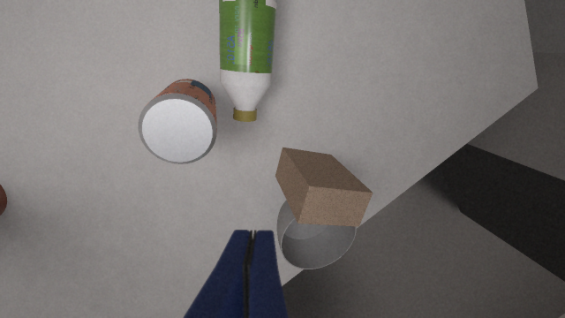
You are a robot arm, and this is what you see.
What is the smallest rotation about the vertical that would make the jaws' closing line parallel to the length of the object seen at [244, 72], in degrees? 86
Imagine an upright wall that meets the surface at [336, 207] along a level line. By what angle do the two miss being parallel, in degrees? 90
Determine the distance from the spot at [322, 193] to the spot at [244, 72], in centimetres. 15.9
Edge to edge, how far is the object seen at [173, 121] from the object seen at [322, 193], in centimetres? 11.1
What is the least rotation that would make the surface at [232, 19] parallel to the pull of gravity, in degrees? 53
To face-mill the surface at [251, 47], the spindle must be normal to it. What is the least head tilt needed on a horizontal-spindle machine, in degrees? 89
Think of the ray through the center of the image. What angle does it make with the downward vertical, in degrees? 27
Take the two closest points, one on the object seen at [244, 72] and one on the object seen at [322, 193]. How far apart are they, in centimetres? 6.9
